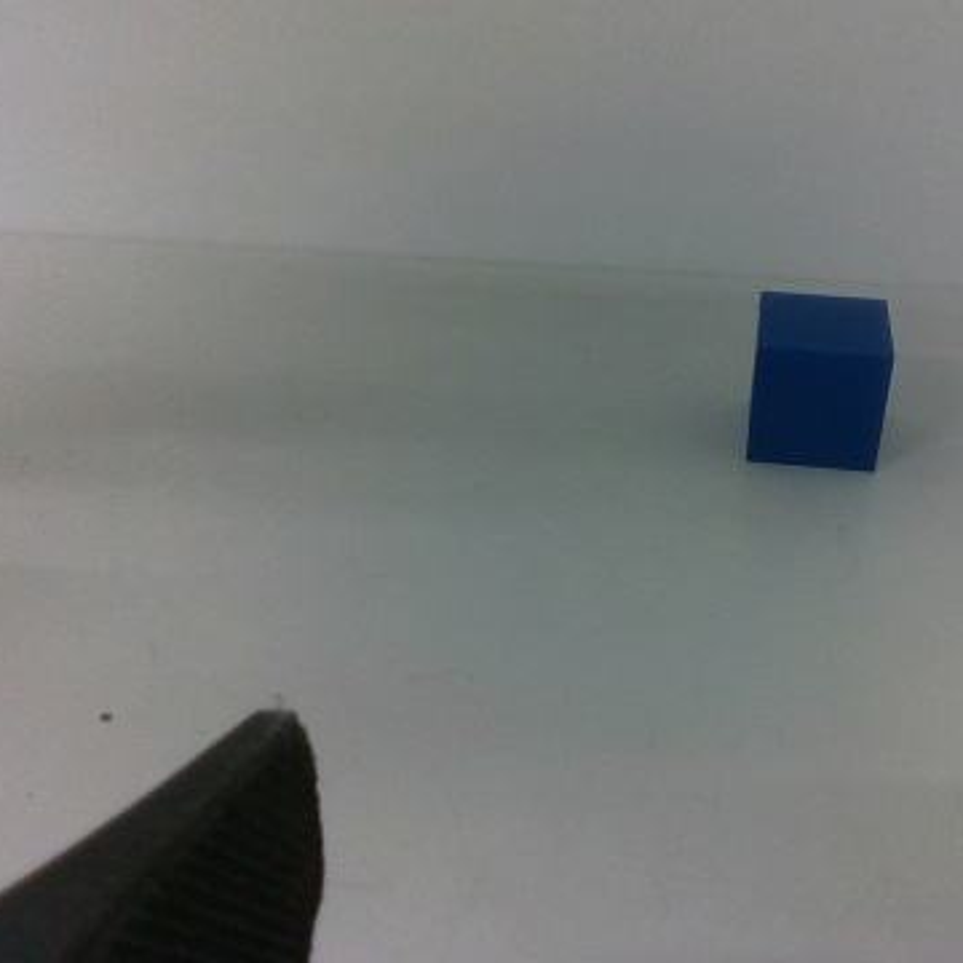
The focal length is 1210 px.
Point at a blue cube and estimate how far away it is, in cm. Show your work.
Position in the image: (822, 343)
Edge pixels: (814, 464), (829, 298)
Apparent size = √((829 - 814)² + (464 - 298)²) = 167 px
Actual size ≈ 6.4 cm
Depth = focal length · actual size / apparent size = 1210 · 6.4 / 167 = 46.4 cm
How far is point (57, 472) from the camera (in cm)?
45.2
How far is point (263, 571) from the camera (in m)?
0.408
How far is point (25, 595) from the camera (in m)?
0.392
